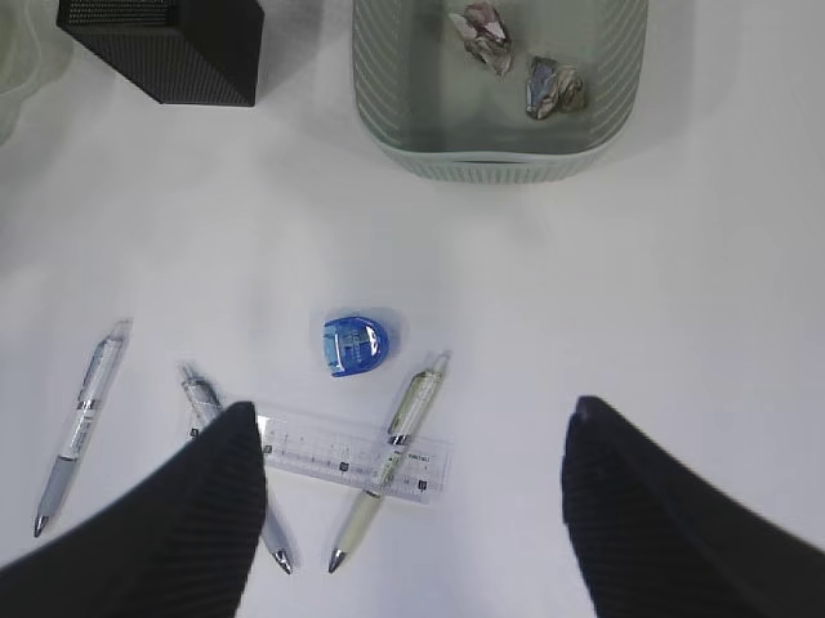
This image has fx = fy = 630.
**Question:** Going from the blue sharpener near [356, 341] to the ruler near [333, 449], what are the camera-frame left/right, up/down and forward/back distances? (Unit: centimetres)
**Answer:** left by 1.6; down by 7.0; forward by 1.0

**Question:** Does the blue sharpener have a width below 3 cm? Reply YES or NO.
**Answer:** NO

